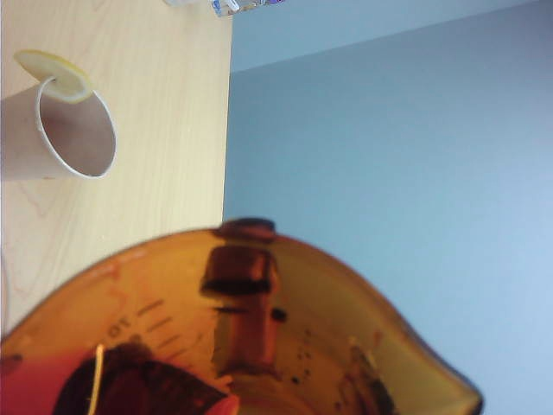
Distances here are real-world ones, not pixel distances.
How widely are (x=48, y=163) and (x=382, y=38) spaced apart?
96.74 inches

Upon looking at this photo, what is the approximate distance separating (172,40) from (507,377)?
160.3 centimetres

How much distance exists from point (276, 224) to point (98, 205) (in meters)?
1.62

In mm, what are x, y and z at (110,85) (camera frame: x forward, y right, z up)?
(477, -207, 146)

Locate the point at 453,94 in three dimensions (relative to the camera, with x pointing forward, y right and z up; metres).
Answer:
(2.084, 0.906, 0.589)

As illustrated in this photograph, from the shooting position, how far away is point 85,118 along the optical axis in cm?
31.7

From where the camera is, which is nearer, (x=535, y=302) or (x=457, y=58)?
(x=535, y=302)

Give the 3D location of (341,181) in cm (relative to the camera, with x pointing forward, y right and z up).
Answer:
(204.3, 31.4, 12.6)

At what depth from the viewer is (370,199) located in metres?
1.95

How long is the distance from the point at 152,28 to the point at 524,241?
1.68 metres

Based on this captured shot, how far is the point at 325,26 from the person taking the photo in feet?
7.63

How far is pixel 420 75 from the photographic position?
7.202 feet

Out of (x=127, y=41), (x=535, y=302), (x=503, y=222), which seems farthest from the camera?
(x=503, y=222)

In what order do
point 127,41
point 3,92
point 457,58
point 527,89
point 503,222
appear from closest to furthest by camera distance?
point 3,92 → point 127,41 → point 503,222 → point 527,89 → point 457,58

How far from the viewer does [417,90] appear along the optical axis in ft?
7.09

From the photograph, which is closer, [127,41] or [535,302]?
[127,41]

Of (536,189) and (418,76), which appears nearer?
(536,189)

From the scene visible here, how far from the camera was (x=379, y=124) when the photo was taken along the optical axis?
6.995 feet

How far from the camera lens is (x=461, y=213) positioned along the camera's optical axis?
179.6 cm

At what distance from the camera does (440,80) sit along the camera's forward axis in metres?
2.15

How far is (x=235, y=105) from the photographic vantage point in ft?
8.20

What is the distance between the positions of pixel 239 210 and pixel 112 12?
5.458ft

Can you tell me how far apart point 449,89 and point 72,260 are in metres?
2.15
